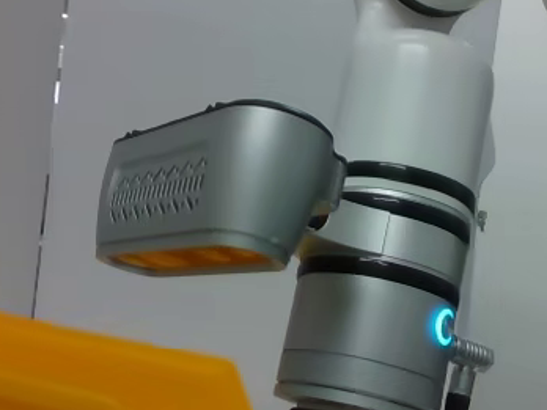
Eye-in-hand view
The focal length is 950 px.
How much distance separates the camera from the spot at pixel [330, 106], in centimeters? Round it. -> 87
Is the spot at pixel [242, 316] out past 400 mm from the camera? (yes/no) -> Yes.
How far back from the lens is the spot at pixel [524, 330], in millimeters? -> 2645
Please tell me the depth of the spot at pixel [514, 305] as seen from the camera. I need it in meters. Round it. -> 2.65
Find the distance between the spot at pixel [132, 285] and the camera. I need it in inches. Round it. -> 36
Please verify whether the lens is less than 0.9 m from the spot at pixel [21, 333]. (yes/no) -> Yes.
